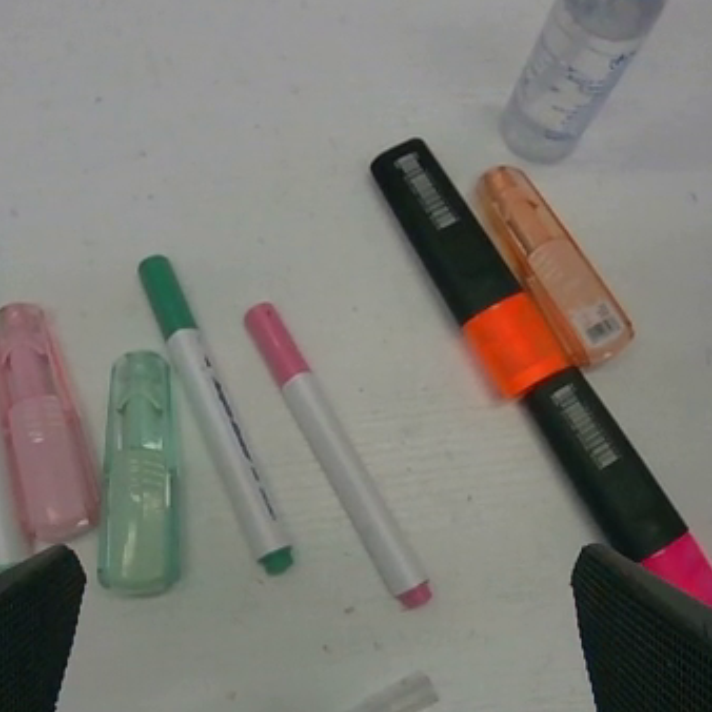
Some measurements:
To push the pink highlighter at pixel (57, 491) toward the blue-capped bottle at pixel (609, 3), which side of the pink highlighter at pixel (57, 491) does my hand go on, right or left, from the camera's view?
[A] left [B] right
A
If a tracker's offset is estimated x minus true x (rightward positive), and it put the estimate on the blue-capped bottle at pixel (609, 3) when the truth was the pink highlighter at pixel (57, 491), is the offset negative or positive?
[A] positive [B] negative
A
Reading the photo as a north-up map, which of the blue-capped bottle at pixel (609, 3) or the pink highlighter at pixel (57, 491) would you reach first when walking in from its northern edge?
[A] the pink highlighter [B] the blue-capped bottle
B
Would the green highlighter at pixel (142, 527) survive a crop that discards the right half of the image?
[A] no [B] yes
B
